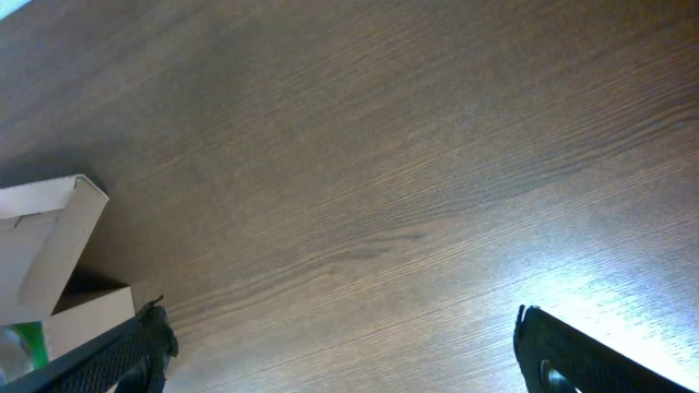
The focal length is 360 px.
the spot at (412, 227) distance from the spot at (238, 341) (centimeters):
22.7
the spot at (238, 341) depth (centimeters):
38.8
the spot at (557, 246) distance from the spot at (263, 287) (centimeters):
29.8
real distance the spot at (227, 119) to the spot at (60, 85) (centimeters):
21.2
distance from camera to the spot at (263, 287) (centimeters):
38.1
